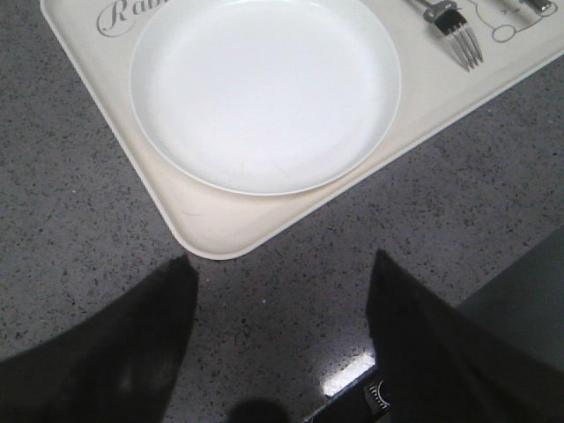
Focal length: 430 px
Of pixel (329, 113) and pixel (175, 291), pixel (175, 291) is higher.
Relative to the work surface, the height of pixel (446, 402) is 180 millimetres.
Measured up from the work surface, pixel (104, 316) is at 176 millimetres.
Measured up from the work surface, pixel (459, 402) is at 185 millimetres.
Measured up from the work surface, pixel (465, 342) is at 183 millimetres.
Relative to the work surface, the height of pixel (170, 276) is 160 millimetres.
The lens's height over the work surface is 264 millimetres.
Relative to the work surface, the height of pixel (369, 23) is 16 millimetres.
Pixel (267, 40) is 0 millimetres above the work surface.
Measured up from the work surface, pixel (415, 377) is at 168 millimetres.
